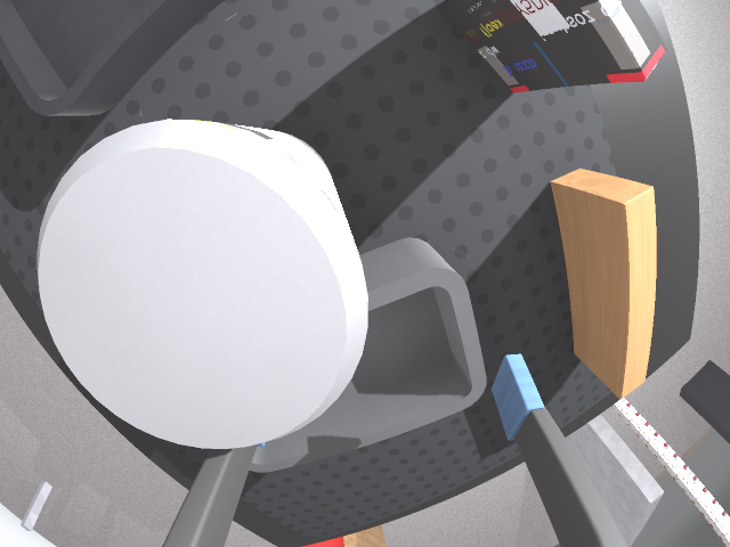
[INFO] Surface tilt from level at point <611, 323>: 90 deg
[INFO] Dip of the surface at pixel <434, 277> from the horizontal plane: 0 deg
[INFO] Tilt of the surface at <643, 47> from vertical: 90 deg
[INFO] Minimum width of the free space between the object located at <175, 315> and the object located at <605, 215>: 0.123 m
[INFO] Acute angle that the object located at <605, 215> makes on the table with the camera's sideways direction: 66 deg
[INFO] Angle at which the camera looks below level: 67 deg
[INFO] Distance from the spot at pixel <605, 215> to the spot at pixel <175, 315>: 0.176 m
